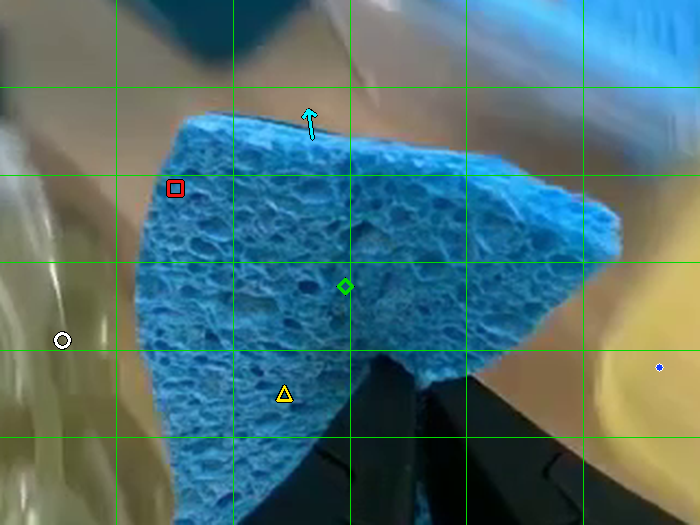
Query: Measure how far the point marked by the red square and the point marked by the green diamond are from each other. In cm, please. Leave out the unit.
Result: 3.0
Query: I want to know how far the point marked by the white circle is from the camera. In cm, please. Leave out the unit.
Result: 22.7
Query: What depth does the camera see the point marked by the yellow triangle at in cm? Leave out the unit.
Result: 11.0
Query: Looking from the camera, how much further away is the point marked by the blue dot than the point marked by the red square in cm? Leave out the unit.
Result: 11.9
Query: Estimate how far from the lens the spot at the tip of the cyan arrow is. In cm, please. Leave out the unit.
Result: 29.3
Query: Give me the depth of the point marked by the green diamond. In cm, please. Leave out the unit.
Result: 10.3
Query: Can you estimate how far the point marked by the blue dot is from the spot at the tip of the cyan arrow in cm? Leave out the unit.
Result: 16.7
